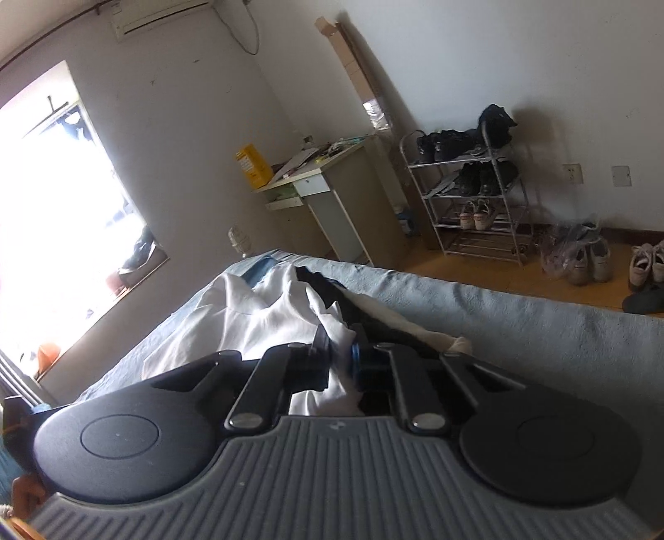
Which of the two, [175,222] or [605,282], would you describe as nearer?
[605,282]

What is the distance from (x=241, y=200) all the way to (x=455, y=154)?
4.547 ft

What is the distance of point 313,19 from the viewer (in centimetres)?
132.5

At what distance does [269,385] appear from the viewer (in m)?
0.072

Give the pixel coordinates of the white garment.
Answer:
(265, 315)

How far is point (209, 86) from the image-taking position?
1765 millimetres

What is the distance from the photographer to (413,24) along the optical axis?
3.355ft

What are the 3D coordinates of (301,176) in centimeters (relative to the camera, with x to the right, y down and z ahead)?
(-18.5, -42.4, 148.9)

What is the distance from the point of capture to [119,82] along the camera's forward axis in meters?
1.407

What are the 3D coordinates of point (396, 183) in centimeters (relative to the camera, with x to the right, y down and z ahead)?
(30.7, -41.9, 160.1)

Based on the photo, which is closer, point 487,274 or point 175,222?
point 487,274

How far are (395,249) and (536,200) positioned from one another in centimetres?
80.1

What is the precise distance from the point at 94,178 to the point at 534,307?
2878mm

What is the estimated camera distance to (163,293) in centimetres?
173.7

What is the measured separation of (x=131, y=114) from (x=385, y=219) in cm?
174.4

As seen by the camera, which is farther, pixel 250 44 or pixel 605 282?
pixel 250 44

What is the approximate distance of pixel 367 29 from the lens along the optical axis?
3.895 ft

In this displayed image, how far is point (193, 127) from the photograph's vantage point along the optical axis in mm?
1745
